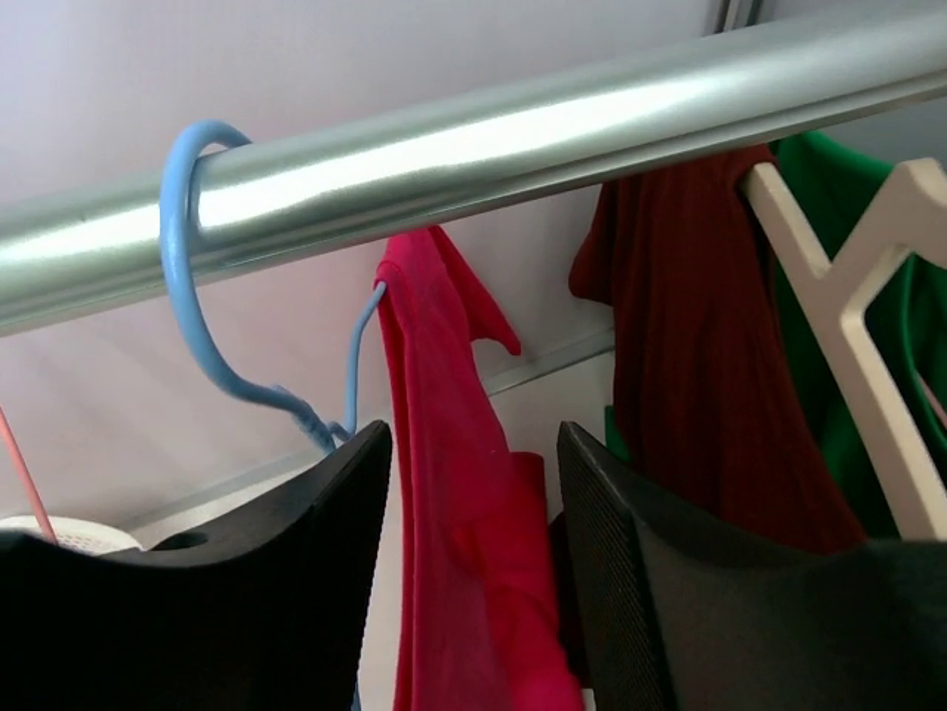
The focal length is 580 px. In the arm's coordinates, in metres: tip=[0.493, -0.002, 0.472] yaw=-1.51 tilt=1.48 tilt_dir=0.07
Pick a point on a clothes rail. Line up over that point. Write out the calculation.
Clothes rail: at (281, 200)
Where the gripper would land: (546, 643)
Gap right in the image: about -0.020 m
Gap up in the image: about 0.003 m
Image right, in the arm's axes = (cos(yaw), sin(yaw)) = (cos(-1.51), sin(-1.51)) = (0.061, -0.998)
Image up, in the arm's axes = (-sin(yaw), cos(yaw)) = (0.998, 0.061)
Move = gap right * image right + gap up * image up = -0.020 * (0.061, -0.998) + 0.003 * (0.998, 0.061) = (0.002, 0.020) m
Target = tip + move = (0.493, -0.002) + (0.002, 0.020) = (0.495, 0.018) m
Distance to move = sqrt(0.002^2 + 0.020^2) = 0.02010 m
Lined up to begin with (within 0.02 m)? 0.02010 >= 0.02, so no
